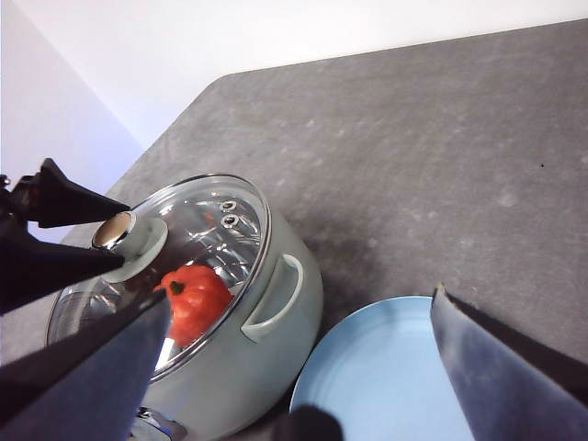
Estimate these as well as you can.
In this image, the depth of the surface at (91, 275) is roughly 304 millimeters.
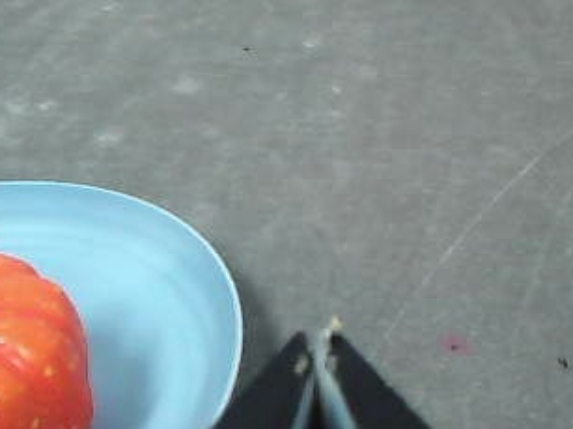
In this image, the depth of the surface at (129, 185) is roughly 389 millimeters.
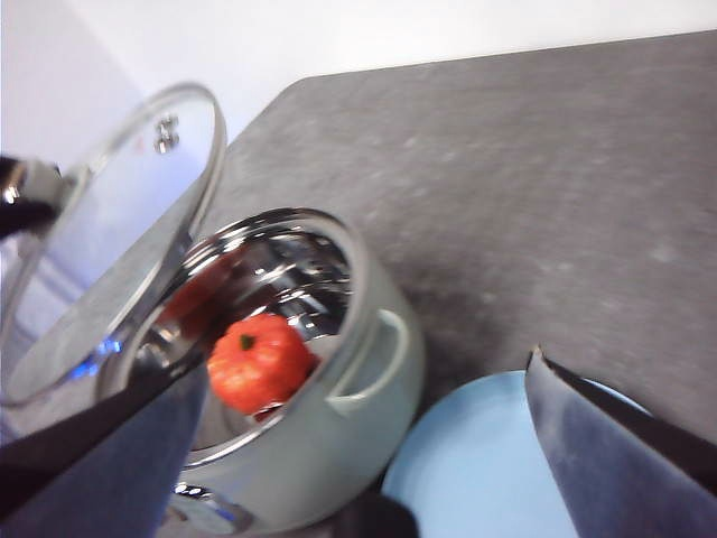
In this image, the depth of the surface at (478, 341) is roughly 431 millimeters.
